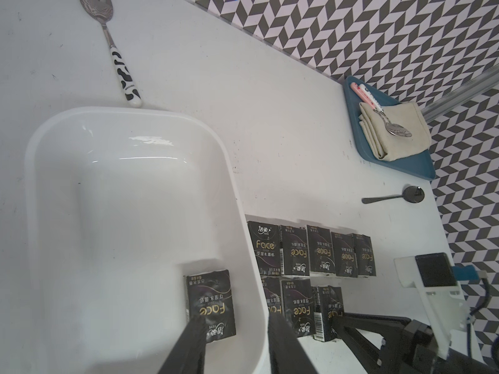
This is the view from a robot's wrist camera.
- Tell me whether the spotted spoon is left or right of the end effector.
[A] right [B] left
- [B] left
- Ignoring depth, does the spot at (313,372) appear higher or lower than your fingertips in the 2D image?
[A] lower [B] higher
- [A] lower
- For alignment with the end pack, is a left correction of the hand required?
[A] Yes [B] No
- [B] No
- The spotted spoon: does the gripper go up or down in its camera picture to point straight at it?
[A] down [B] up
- [B] up
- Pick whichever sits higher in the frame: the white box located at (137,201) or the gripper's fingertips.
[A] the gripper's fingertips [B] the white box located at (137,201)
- [B] the white box located at (137,201)
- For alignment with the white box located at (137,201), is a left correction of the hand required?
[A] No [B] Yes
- [B] Yes
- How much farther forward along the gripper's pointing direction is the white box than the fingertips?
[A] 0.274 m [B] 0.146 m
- [B] 0.146 m
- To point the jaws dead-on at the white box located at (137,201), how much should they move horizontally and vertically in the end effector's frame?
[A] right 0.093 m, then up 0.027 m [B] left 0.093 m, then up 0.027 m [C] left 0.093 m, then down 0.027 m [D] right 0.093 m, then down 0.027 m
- [C] left 0.093 m, then down 0.027 m
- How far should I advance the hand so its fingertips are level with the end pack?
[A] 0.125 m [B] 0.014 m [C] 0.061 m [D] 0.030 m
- [A] 0.125 m
